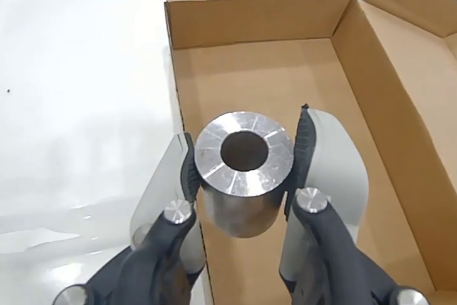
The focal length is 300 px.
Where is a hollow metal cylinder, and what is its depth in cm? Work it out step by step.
Position in the image: (253, 200)
Edge pixels: (199, 174), (288, 174)
Size in pixels = 288 - 199 = 89 px
Physical size ≈ 3.2 cm
Depth = focal length × physical size / size in pixels = 300 × 3.2 / 89 = 10.8 cm
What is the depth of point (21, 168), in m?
0.26
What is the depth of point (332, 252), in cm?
7.5
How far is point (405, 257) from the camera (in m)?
0.28
